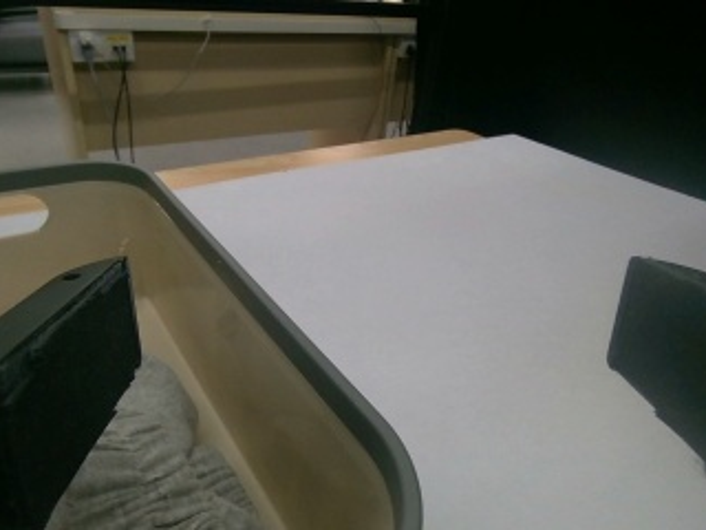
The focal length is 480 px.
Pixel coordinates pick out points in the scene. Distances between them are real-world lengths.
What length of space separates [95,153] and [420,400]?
5.034ft

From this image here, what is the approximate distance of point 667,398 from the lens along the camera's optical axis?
82 millimetres

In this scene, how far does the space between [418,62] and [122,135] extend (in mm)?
992

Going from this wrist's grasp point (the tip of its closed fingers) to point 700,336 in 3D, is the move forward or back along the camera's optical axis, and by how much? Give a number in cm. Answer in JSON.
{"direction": "back", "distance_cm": 3.6}

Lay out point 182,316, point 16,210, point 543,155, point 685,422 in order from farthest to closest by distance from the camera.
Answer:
point 543,155, point 16,210, point 182,316, point 685,422

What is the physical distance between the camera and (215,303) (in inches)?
8.13

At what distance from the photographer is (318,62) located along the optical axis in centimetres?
174.9

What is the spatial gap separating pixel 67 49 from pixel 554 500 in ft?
5.152

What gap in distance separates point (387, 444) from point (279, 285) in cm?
22.2

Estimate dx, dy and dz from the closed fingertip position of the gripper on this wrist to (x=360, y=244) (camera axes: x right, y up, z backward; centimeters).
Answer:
(0.3, 2.4, -28.7)

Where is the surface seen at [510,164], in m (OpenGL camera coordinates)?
(0.198, 0.127, -0.620)

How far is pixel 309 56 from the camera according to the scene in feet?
5.629

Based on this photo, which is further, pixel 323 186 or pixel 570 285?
pixel 323 186

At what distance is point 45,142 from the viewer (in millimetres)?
2416

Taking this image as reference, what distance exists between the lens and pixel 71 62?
130.8cm

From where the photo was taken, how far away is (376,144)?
70.3 cm

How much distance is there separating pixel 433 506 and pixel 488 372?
0.322ft

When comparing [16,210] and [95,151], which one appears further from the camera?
[95,151]

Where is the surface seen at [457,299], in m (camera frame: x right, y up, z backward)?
(0.074, -0.024, -0.348)

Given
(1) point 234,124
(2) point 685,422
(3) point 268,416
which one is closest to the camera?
(2) point 685,422

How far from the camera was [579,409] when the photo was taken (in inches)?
10.58

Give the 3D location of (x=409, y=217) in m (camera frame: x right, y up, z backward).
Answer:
(0.052, 0.045, -0.455)

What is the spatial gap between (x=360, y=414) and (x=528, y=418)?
15.9 centimetres

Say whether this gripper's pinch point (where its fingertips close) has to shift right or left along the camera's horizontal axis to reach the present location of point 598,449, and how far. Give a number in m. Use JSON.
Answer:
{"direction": "right", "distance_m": 0.120}

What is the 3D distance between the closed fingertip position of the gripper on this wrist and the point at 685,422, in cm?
6.3

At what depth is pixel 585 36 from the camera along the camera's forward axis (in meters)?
1.109

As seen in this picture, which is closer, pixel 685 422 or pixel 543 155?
pixel 685 422
